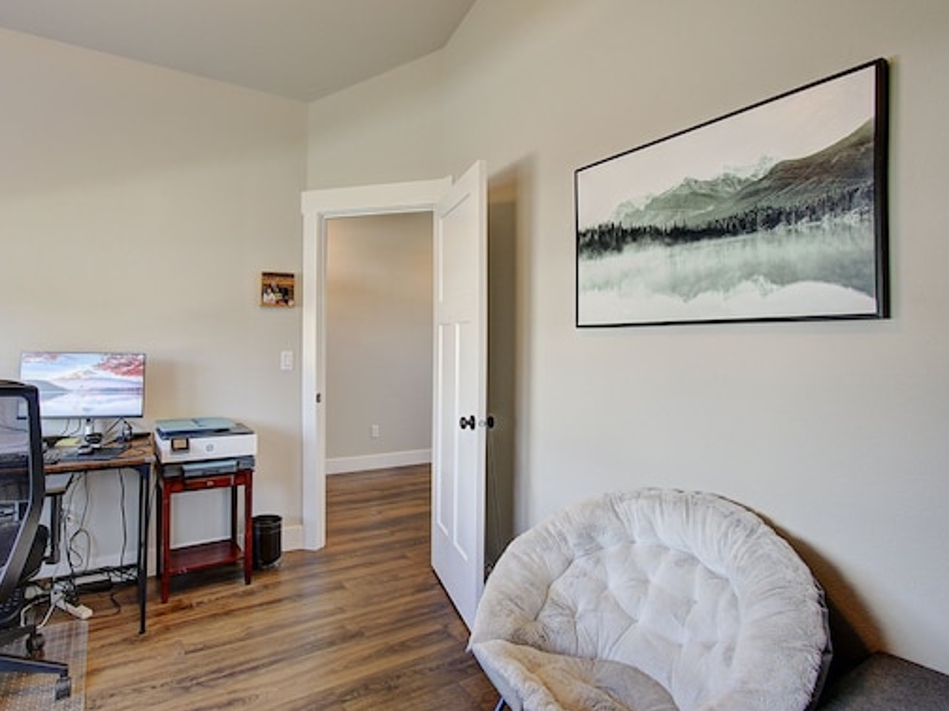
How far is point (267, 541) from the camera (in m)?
2.965
